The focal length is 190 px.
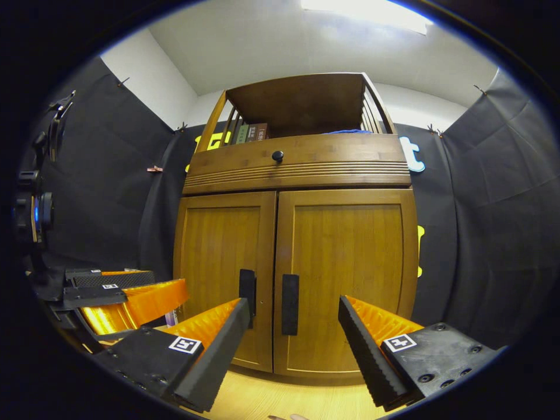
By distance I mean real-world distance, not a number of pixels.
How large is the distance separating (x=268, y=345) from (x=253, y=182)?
417 mm

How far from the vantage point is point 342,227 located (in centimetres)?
32.7

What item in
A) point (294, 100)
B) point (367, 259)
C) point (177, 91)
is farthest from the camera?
point (177, 91)

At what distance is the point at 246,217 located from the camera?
1.288 ft

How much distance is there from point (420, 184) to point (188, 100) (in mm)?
2202

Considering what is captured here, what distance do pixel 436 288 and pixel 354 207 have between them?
922 millimetres

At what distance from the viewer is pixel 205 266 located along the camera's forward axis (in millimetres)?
391

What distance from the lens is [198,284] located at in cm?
38.5

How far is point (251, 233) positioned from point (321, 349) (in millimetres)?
320

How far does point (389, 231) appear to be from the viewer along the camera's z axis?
0.297m

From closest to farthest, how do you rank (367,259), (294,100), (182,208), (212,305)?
1. (367,259)
2. (212,305)
3. (182,208)
4. (294,100)

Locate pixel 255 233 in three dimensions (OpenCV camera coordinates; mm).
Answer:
(-50, 53, 378)

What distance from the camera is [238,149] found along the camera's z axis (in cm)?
45.2

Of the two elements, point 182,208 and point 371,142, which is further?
point 182,208

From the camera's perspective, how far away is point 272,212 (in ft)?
1.241

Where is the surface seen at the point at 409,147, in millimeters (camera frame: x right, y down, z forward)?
(765, -431, 863)

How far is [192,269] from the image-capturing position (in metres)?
0.398

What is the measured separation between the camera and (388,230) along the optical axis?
0.298 m

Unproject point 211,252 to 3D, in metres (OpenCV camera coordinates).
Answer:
(-0.157, 0.108, 0.396)

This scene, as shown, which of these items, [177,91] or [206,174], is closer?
[206,174]

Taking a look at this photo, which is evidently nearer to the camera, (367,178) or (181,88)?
(367,178)

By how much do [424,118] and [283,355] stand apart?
6.675 ft

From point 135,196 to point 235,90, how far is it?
32.72 inches
